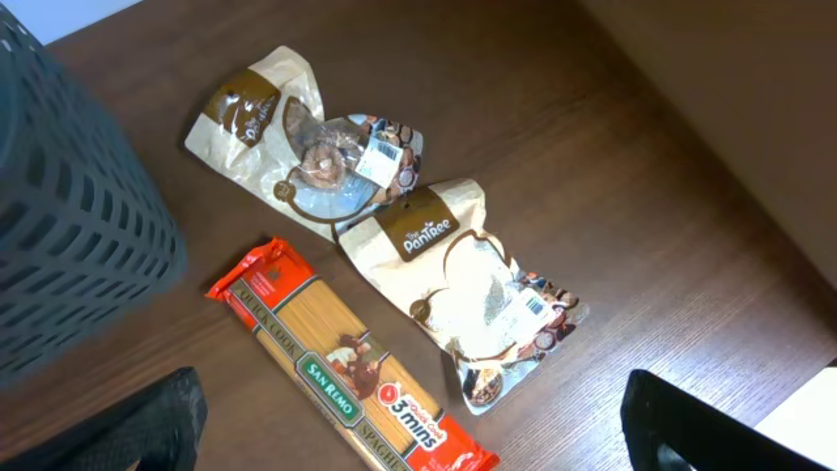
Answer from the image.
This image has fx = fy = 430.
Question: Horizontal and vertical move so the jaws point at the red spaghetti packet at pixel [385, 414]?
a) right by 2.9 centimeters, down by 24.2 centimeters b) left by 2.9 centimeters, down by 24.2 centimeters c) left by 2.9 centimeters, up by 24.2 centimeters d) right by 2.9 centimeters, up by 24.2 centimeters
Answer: b)

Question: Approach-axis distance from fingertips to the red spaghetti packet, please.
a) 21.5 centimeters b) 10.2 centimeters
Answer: a)

